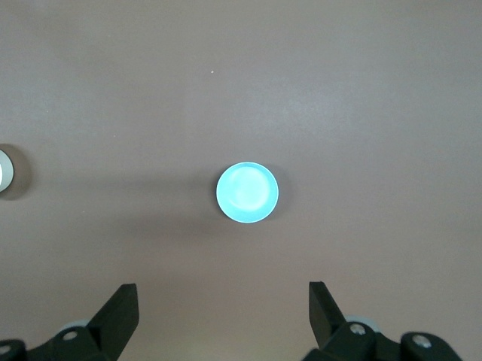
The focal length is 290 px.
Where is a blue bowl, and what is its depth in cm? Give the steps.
Position in the image: (247, 193)
Endpoints: (215, 192), (279, 192)
Span in pixels = 279 - 215 = 64 px
Physical span ≈ 12.6 cm
Distance from the camera = focal length × physical span / span in pixels = 290 × 12.6 / 64 = 57.1 cm
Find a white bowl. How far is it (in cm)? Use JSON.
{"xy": [6, 169], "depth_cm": 57.1}
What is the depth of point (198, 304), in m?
0.653
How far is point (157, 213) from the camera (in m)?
0.624
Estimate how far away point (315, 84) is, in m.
0.580
